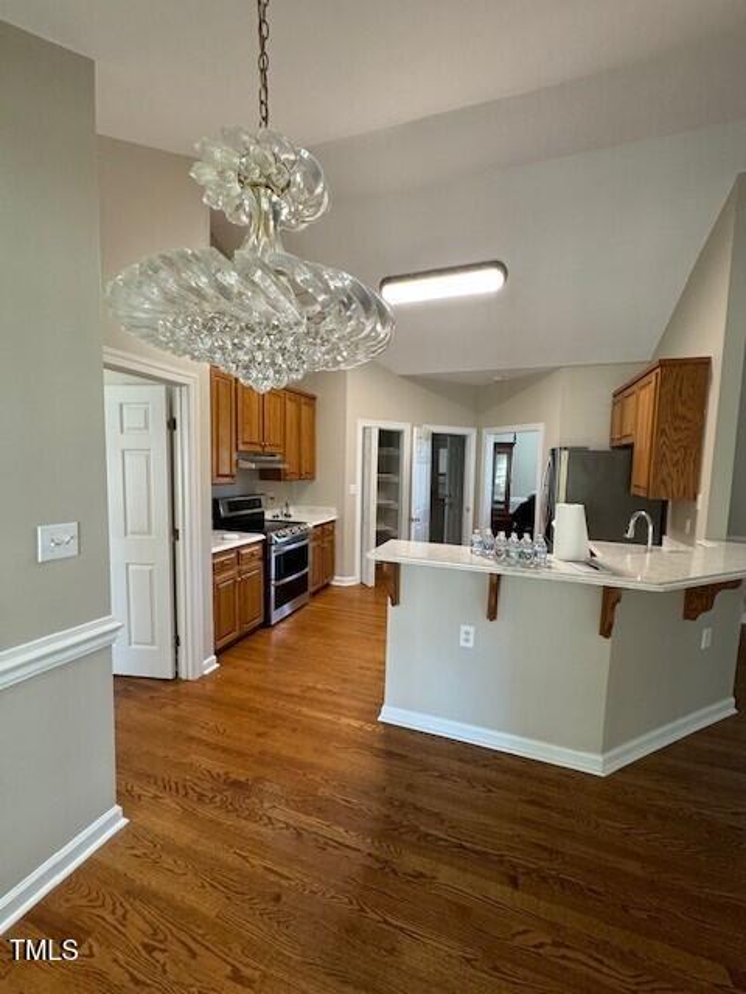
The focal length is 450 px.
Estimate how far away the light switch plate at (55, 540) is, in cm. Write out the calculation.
Edge pixels: (36, 542), (79, 542)
Real size ≈ 15.1 cm
Size in the image = 79 − 36 = 43 px
Depth = focal length × real size ÷ size in the image = 450 × 15.1 ÷ 43 = 158.0 cm
